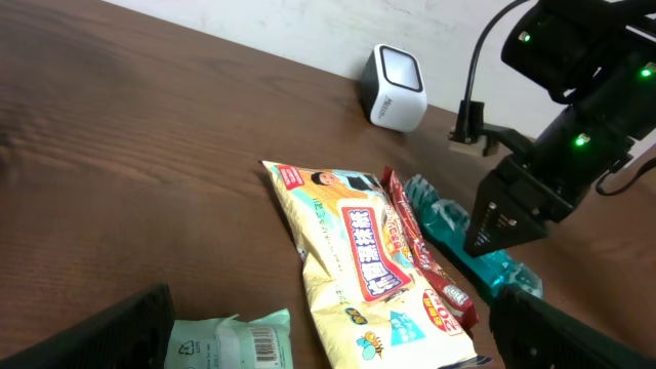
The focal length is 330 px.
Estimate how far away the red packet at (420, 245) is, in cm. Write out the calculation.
Physical span ≈ 16.0 cm
Endpoints: (381, 180), (470, 328)
Span in the image = sqrt((470 - 381)^2 + (328 - 180)^2) = 173 px
Depth = focal length * physical span / span in the image = 330 * 16.0 / 173 = 30.5 cm
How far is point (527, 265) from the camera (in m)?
0.407
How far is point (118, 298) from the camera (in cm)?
20.9
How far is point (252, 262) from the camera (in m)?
0.265
